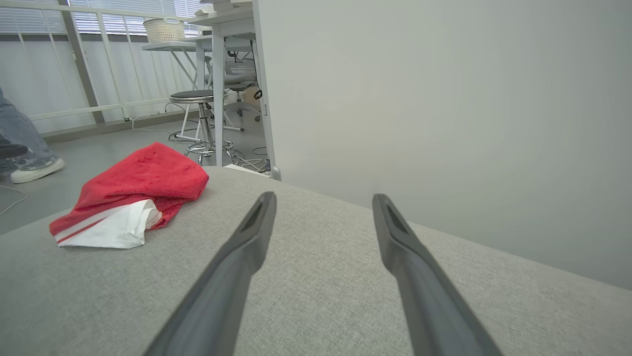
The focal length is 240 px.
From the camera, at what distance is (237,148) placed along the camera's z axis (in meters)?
1.92

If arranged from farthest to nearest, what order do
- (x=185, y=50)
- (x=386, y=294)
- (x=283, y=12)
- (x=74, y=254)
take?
(x=185, y=50)
(x=283, y=12)
(x=74, y=254)
(x=386, y=294)

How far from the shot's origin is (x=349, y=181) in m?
0.66

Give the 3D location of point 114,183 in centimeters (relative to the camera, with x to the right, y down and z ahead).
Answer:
(-26.4, 0.8, 31.2)

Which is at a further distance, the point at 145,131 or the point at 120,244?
the point at 145,131

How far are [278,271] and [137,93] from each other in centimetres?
327.5

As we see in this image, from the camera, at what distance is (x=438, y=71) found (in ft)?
1.42

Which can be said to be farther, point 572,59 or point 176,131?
point 176,131

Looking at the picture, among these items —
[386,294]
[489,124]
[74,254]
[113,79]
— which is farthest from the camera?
[113,79]

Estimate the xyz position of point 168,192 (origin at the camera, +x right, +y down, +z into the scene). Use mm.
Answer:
(-214, 22, 351)

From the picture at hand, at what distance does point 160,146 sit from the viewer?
0.39 m

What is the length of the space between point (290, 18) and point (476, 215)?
0.62 metres

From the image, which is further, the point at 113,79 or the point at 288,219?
the point at 113,79

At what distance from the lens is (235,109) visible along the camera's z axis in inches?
105.18

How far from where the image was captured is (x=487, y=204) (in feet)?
1.50

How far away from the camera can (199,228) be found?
0.33m

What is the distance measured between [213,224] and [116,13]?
315.4 cm

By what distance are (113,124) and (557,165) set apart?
3401mm

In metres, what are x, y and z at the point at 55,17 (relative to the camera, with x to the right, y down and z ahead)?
(-2.345, -1.448, 2.016)

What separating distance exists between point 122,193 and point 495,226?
24.48 inches

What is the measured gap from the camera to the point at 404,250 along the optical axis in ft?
0.25

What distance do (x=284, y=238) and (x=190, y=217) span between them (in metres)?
0.15

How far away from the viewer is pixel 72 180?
4.961ft
